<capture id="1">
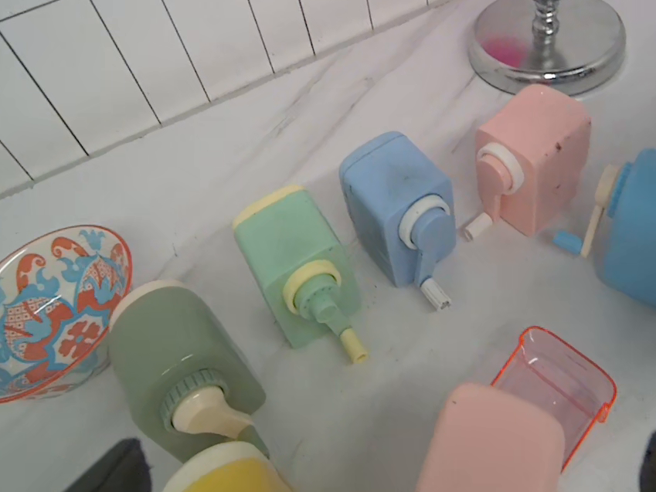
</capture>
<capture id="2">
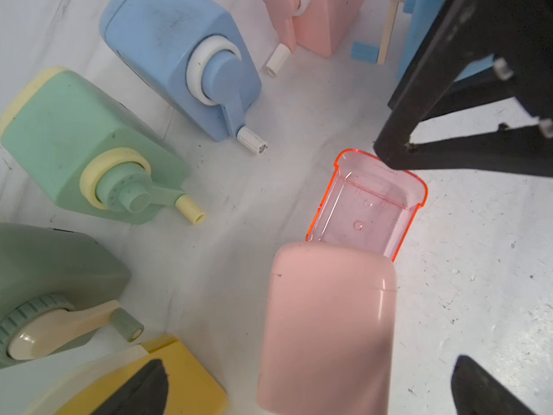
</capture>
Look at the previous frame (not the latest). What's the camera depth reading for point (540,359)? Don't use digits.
Thirty-two centimetres.
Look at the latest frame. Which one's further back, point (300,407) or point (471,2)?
Point (300,407).
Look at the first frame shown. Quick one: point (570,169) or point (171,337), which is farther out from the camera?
Point (570,169).
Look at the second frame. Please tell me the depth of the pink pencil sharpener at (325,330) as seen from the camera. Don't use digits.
Eleven centimetres.
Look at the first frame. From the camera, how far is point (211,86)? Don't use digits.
Fifty-five centimetres.
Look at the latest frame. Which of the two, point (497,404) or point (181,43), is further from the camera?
Point (181,43).
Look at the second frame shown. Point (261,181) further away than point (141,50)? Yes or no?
Yes.
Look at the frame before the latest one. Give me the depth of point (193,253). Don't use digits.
Forty-two centimetres.
